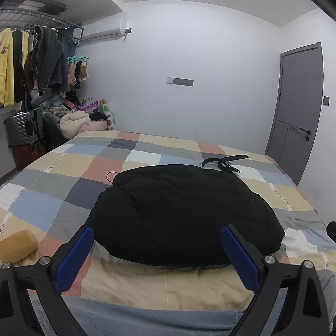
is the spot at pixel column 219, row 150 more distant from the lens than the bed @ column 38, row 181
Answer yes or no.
Yes
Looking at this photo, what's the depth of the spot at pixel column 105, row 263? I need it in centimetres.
31.8
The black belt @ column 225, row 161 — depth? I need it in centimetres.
96.8
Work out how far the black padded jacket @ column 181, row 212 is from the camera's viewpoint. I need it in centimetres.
33.9
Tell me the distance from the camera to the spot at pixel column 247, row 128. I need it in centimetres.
199.9
